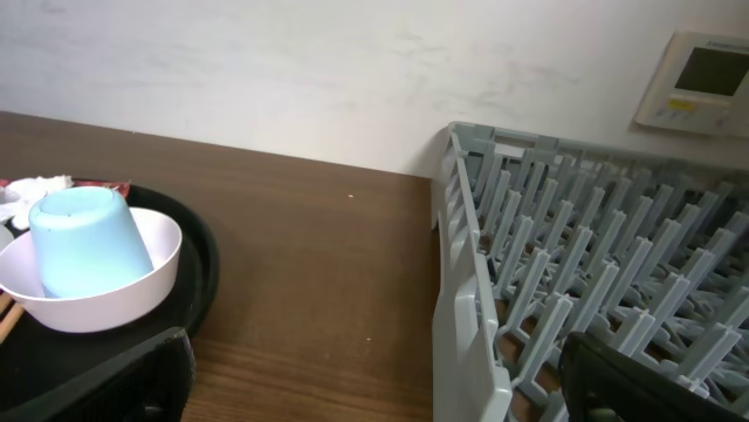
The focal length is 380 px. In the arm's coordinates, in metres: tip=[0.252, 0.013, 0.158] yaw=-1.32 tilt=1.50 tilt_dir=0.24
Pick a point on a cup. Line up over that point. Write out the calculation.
Cup: pixel (89, 246)
Spot straight below the gripper: below the image
Offset right in the image ≈ -0.188 m
Offset up in the image ≈ 0.152 m
Image right, in the arm's axes = (cos(yaw), sin(yaw)) = (cos(-1.32), sin(-1.32)) = (0.248, -0.969)
Image up, in the arm's axes = (-sin(yaw), cos(yaw)) = (0.969, 0.248)
Move = offset right × image right + offset up × image up = -0.188 × (0.248, -0.969) + 0.152 × (0.969, 0.248) = (0.101, 0.220) m
Target = tip + move = (0.252, 0.013) + (0.101, 0.220) = (0.353, 0.233) m
Length of the move = √(0.101² + 0.220²) = 0.242 m
Lined up before moving (within 0.02 m)? 0.242 ≥ 0.02, so no
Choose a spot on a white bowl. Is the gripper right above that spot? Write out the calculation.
White bowl: pixel (105, 311)
Spot straight below the gripper: below the image
Offset right in the image ≈ -0.178 m
Offset up in the image ≈ 0.139 m
Image right, in the arm's axes = (cos(yaw), sin(yaw)) = (cos(-1.32), sin(-1.32)) = (0.248, -0.969)
Image up, in the arm's axes = (-sin(yaw), cos(yaw)) = (0.969, 0.248)
Move = offset right × image right + offset up × image up = -0.178 × (0.248, -0.969) + 0.139 × (0.969, 0.248) = (0.091, 0.207) m
Target = tip + move = (0.252, 0.013) + (0.091, 0.207) = (0.343, 0.220) m
Length of the move = √(0.091² + 0.207²) = 0.226 m
Lined up (within 0.02 m)? 0.226 ≥ 0.02, so no
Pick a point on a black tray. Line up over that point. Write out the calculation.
Black tray: pixel (48, 355)
Spot straight below the gripper: below the image
Offset right in the image ≈ -0.210 m
Offset up in the image ≈ 0.117 m
Image right, in the arm's axes = (cos(yaw), sin(yaw)) = (cos(-1.32), sin(-1.32)) = (0.248, -0.969)
Image up, in the arm's axes = (-sin(yaw), cos(yaw)) = (0.969, 0.248)
Move = offset right × image right + offset up × image up = -0.210 × (0.248, -0.969) + 0.117 × (0.969, 0.248) = (0.061, 0.233) m
Target = tip + move = (0.252, 0.013) + (0.061, 0.233) = (0.313, 0.246) m
Length of the move = √(0.061² + 0.233²) = 0.241 m
Lined up before moving (within 0.02 m)? 0.241 ≥ 0.02, so no
